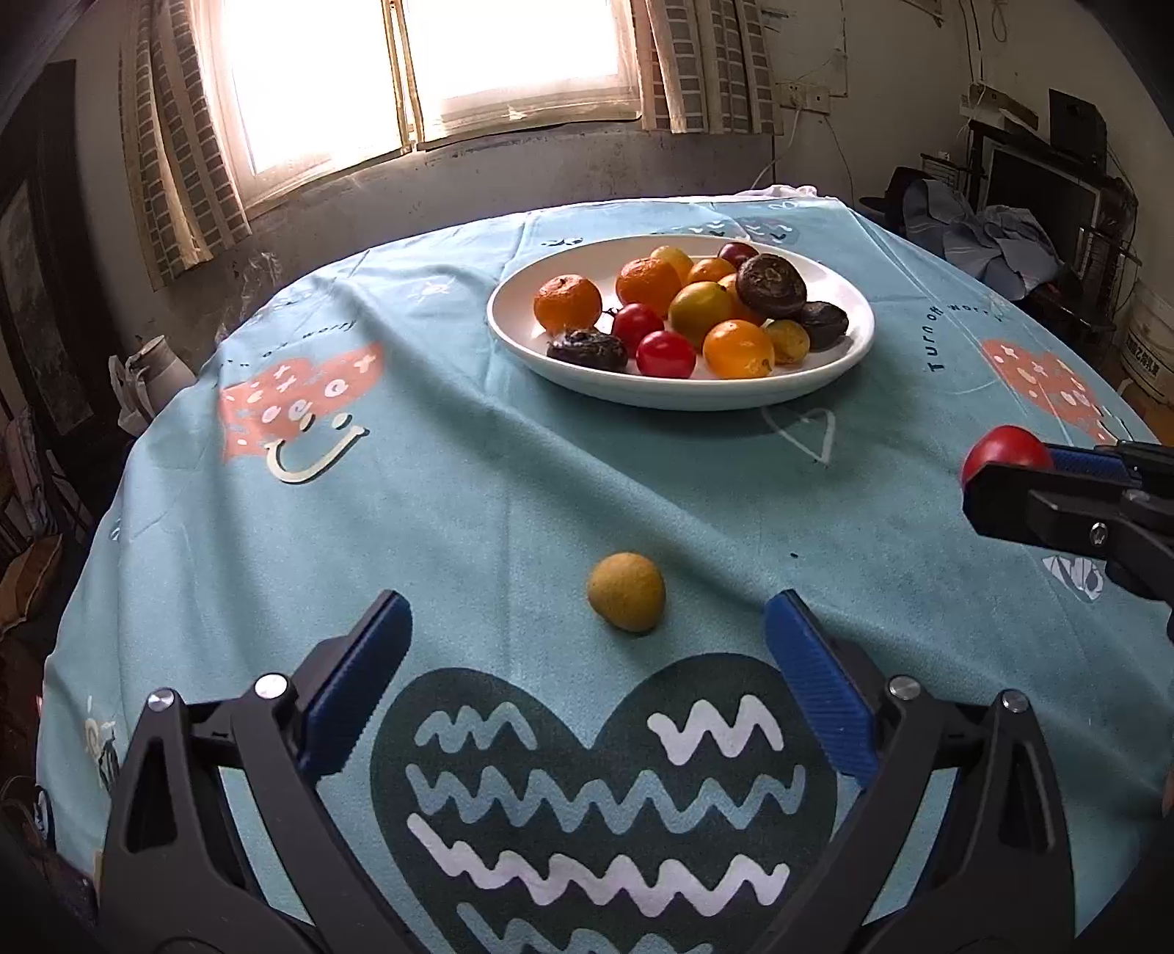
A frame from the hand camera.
> Direction check: does moving the light blue printed cloth at pixel (456, 485) to the white oval plate at pixel (844, 360) mean going left or right in the image? Answer in JSON.
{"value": "right"}
> Judging by the photo, is the white oval plate at pixel (844, 360) more to the left or more to the right than the small yellow-brown fruit at pixel (626, 591)? Answer in JSON.
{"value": "right"}
> Does the width of the small yellow-brown fruit at pixel (626, 591) fall short of 2in? Answer in JSON.
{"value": true}
> From the white oval plate at pixel (844, 360), is the small yellow-brown fruit at pixel (626, 591) down or up in the frame? Answer in JSON.
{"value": "down"}
